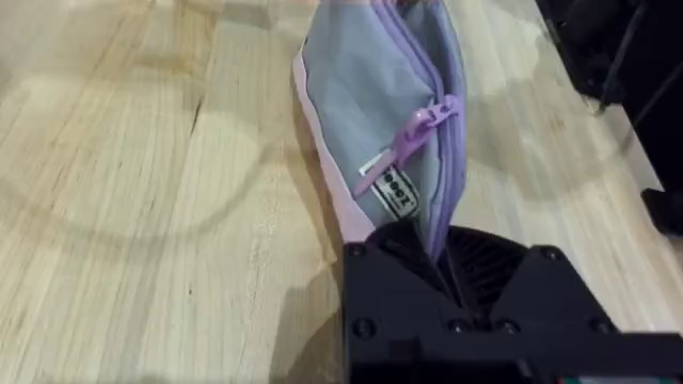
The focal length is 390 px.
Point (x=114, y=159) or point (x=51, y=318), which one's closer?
Point (x=51, y=318).
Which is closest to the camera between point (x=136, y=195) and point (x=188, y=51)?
Point (x=136, y=195).
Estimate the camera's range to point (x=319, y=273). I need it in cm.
23.3 centimetres.
